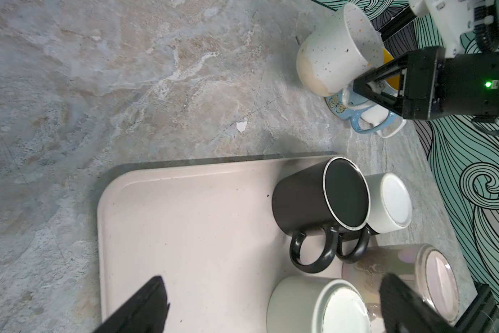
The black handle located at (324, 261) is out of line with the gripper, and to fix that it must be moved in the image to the left.
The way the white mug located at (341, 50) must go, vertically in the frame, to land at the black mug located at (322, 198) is down.
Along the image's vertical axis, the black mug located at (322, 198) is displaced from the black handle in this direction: up.
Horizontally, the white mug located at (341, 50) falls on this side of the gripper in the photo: right
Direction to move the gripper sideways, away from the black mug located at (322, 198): left.
